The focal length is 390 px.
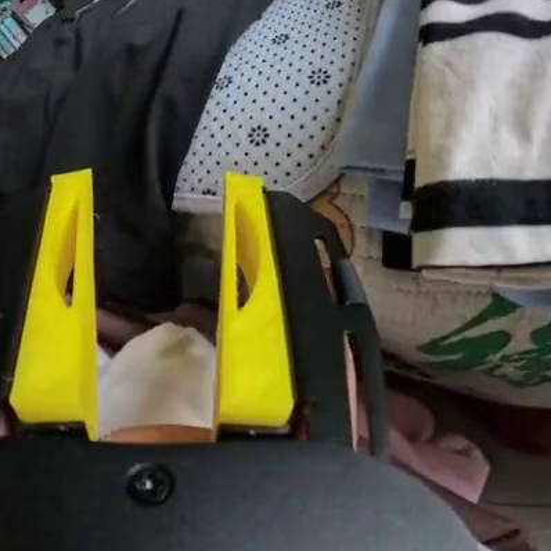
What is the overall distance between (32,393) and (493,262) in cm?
13.2

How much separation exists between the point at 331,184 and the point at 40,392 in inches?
7.38

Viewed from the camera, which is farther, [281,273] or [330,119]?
[330,119]

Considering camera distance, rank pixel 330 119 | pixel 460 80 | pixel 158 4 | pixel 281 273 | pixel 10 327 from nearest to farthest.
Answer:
pixel 10 327 → pixel 281 273 → pixel 460 80 → pixel 330 119 → pixel 158 4

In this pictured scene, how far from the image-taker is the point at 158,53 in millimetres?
255

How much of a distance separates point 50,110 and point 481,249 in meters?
0.34

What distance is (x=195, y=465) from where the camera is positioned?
0.176ft

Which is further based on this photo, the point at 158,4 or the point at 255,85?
the point at 158,4

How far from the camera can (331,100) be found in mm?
206

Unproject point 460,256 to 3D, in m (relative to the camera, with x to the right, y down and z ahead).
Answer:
(0.061, -0.003, 0.125)

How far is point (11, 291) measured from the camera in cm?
6.8

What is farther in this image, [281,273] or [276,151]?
[276,151]

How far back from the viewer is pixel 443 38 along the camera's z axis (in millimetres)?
126

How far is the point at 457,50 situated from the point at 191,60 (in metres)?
0.18

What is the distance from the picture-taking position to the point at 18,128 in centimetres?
29.7

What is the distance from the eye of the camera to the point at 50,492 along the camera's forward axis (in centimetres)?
4.5

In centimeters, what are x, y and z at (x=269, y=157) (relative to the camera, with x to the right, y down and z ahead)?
(-0.2, -6.6, 21.6)

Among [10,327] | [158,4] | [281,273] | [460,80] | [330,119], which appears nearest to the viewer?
[10,327]

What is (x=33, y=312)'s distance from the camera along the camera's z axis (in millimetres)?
67

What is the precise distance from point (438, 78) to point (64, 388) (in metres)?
0.15

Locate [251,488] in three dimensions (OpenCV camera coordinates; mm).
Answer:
(-2, 30, 53)

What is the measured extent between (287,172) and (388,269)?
0.254ft

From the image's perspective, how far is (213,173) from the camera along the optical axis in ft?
0.74
